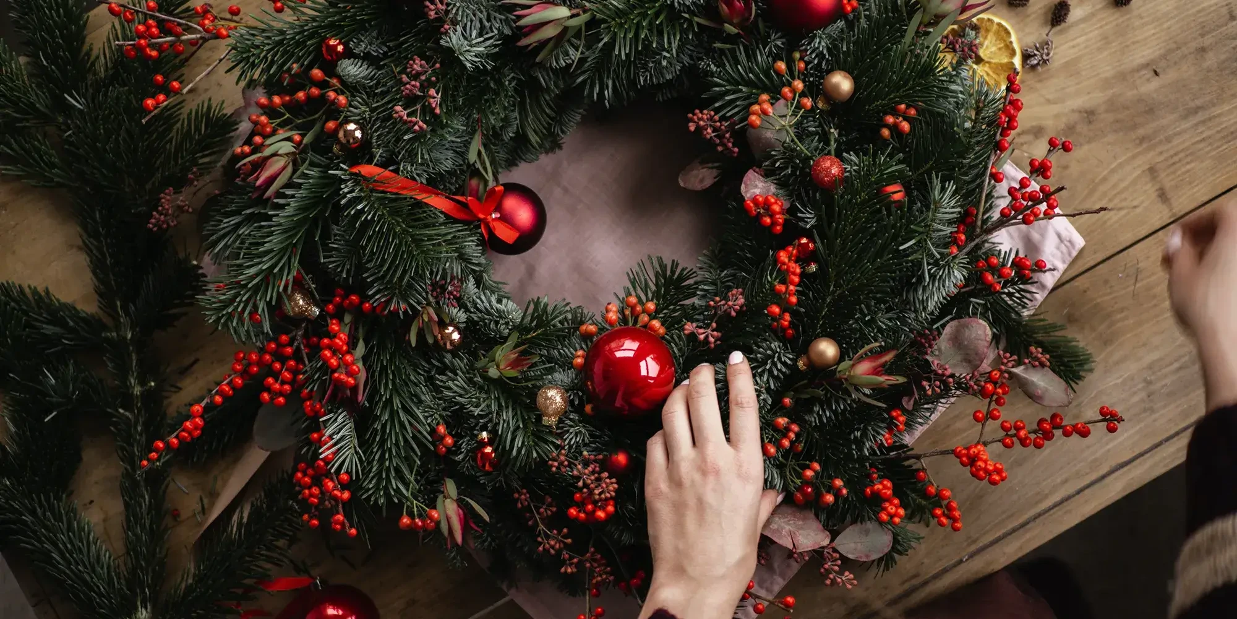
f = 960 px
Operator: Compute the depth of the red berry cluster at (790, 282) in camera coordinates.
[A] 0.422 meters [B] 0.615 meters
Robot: [B]
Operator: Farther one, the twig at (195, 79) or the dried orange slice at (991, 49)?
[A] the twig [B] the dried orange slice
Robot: [B]
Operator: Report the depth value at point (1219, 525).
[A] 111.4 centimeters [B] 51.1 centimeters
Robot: [B]
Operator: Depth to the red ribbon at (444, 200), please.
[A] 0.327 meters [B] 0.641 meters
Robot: [B]
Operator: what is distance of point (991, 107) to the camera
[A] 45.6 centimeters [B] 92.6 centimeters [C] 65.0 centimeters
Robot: [C]
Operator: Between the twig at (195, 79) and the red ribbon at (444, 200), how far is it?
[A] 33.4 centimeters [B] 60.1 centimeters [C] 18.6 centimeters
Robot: [C]
